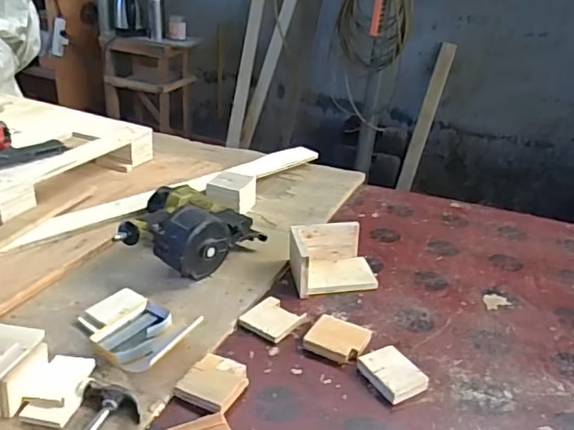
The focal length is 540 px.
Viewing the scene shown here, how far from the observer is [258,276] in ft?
3.451

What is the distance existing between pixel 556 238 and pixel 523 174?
113.0 centimetres

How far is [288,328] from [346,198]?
0.522 metres

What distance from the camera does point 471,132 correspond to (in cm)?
229.2

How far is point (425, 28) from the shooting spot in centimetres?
217.7

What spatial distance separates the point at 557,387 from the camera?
82.6 centimetres

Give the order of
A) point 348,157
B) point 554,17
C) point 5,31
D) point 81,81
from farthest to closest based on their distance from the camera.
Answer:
point 81,81
point 348,157
point 554,17
point 5,31

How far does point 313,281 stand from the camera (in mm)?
1020

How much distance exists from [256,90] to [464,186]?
1033 millimetres

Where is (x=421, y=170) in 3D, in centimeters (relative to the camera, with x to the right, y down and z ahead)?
(61.4, -20.1, 248.5)

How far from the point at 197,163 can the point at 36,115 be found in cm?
41.6

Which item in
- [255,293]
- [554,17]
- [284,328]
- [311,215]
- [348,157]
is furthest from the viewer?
[348,157]

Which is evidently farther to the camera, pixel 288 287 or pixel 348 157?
pixel 348 157

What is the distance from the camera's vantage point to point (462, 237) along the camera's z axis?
1.218 metres

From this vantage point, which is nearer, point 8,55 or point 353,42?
point 8,55

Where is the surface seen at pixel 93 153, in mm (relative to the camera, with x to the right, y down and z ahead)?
(-459, -146, 1290)

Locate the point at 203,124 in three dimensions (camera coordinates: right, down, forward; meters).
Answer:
(-0.430, -0.463, 2.790)

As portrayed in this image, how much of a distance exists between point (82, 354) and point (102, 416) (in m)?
0.144

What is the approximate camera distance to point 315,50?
7.844 ft

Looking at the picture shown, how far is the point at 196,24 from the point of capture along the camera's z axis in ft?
8.210

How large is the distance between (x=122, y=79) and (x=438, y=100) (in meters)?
1.450

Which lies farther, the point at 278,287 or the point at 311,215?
the point at 311,215

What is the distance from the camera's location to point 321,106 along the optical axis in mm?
2478
